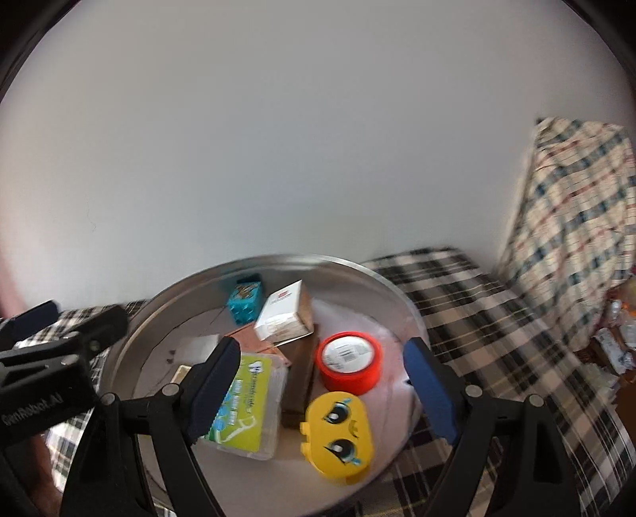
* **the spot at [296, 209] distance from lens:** 325 millimeters
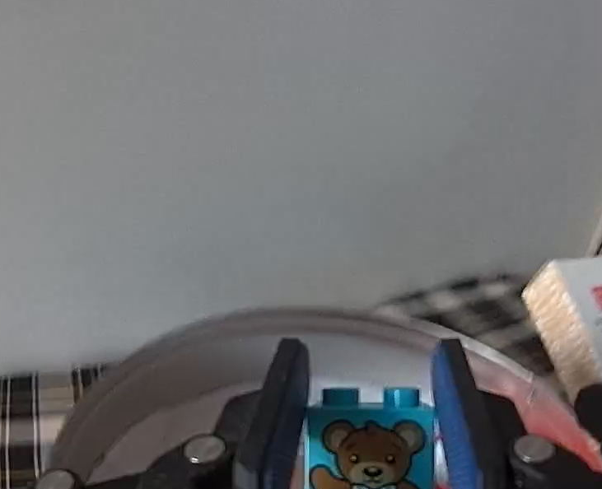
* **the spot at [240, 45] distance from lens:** 311 millimeters
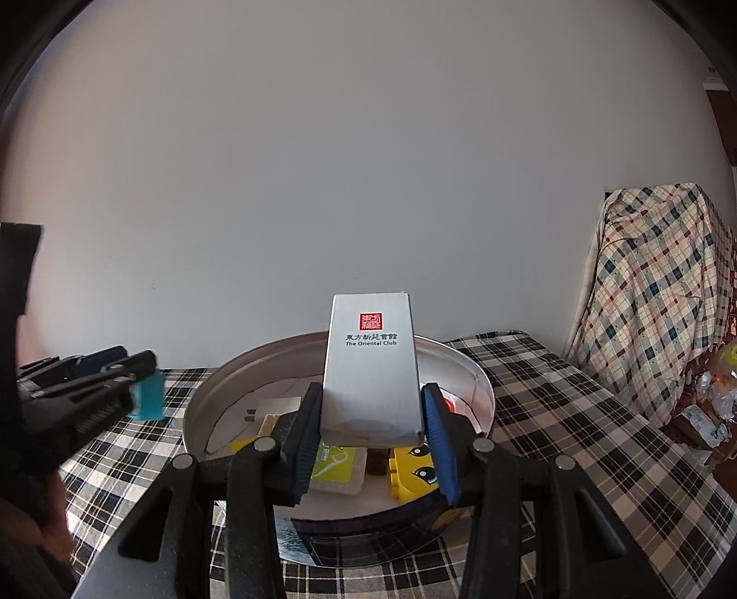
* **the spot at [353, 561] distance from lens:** 125 millimeters
